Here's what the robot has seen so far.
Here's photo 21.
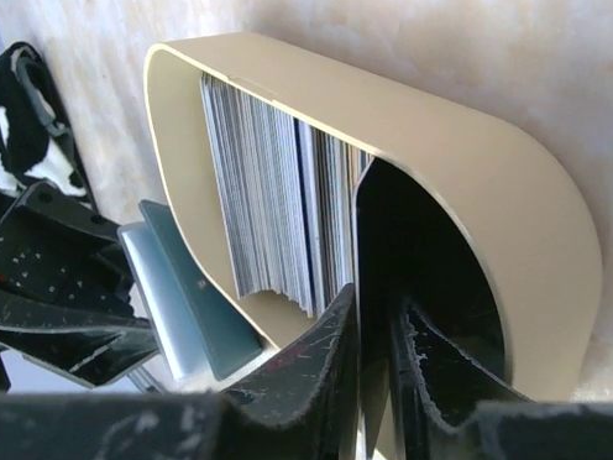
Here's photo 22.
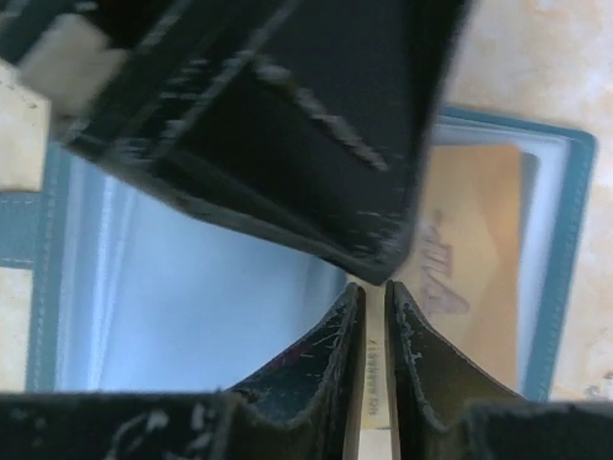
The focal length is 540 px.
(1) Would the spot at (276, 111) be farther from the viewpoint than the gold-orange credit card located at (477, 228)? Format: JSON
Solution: {"result": false}
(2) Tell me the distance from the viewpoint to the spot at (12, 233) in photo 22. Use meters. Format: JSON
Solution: {"result_m": 0.156}
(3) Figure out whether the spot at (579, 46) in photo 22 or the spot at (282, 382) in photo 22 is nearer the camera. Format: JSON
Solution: {"result": "spot at (282, 382) in photo 22"}
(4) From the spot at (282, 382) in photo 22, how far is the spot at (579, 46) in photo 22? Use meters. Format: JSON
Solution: {"result_m": 0.145}
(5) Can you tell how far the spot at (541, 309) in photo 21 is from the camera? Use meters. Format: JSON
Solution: {"result_m": 0.104}
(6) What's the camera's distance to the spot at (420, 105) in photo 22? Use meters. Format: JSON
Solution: {"result_m": 0.102}
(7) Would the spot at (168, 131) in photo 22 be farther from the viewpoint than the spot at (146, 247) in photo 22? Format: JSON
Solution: {"result": false}
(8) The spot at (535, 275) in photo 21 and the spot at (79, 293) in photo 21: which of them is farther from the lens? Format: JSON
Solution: {"result": "spot at (79, 293) in photo 21"}
